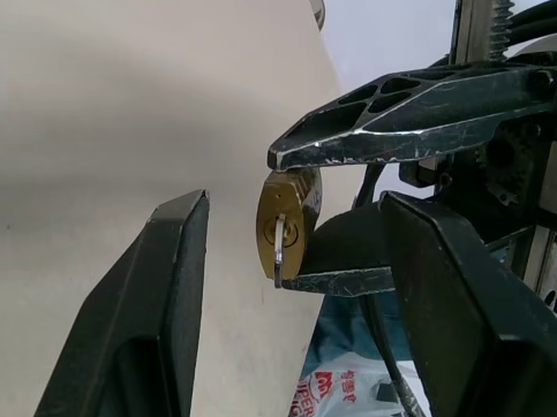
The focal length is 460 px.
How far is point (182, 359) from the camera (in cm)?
6.9
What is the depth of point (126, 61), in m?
0.241
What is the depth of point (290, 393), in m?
0.299
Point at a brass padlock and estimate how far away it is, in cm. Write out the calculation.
Position in the image: (290, 205)
Edge pixels: (257, 220), (312, 230)
Size in pixels = √((312 − 257)² + (230 − 220)²) = 56 px
Physical size ≈ 1.3 cm
Distance = focal length × physical size ÷ size in pixels = 460 × 1.3 ÷ 56 = 10.7 cm
